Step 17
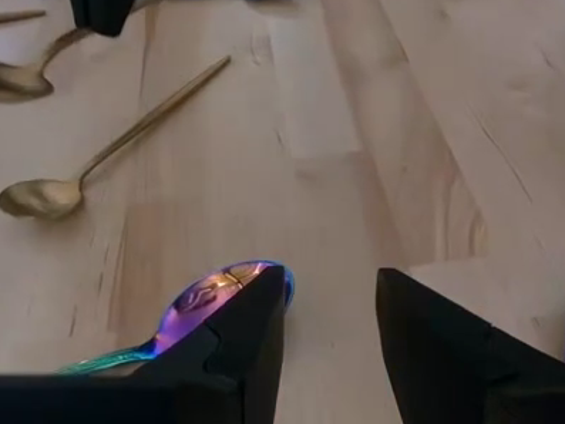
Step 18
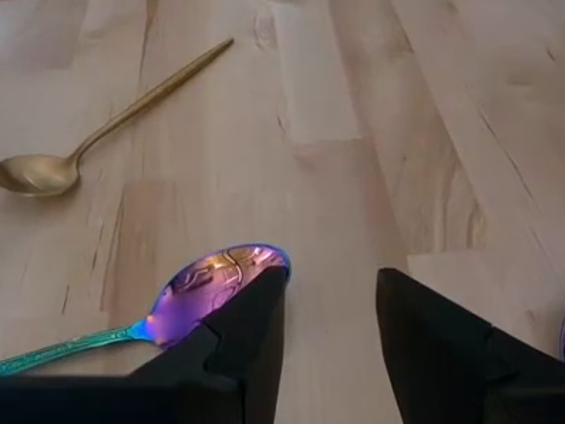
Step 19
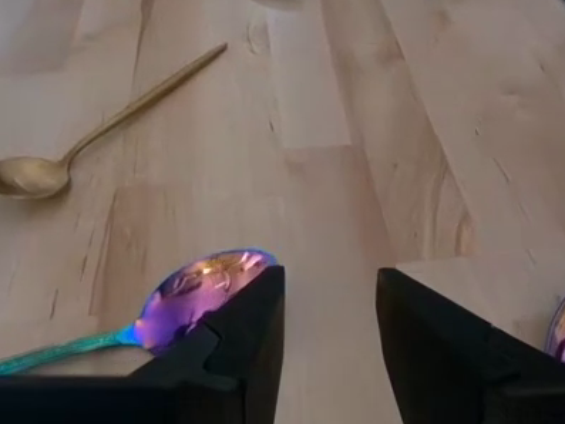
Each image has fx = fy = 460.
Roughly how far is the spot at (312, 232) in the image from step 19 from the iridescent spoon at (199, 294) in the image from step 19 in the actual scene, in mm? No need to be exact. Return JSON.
{"answer_mm": 70}

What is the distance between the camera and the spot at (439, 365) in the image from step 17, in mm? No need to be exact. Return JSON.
{"answer_mm": 72}

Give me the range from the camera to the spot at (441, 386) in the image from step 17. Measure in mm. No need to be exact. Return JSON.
{"answer_mm": 71}

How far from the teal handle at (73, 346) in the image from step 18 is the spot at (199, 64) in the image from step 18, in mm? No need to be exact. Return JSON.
{"answer_mm": 191}

